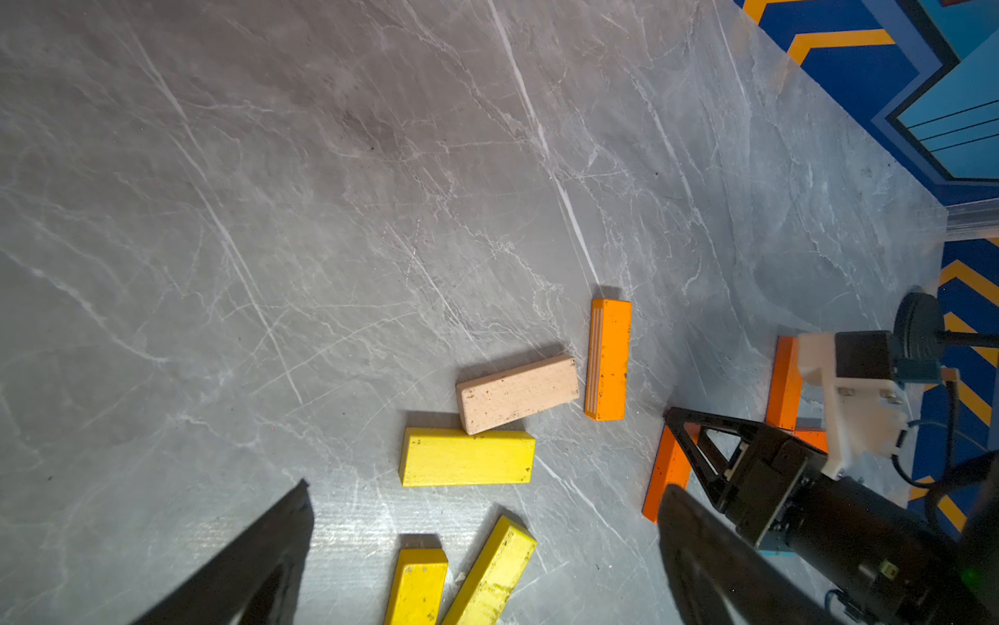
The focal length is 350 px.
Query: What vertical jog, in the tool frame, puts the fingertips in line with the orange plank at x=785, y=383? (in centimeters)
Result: Shift 14.2 cm down.
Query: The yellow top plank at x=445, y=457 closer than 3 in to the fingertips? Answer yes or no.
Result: no
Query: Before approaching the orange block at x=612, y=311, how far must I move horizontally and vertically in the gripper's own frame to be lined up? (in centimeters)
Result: Shift 9.5 cm right and 3.6 cm down.
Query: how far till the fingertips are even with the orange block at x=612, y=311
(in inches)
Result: 6.9 in from the fingertips.
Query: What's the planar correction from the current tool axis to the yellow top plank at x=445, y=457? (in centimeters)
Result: You'd move 2.7 cm left and 8.9 cm down.
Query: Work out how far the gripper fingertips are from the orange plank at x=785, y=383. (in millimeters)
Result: About 410 mm straight-line.
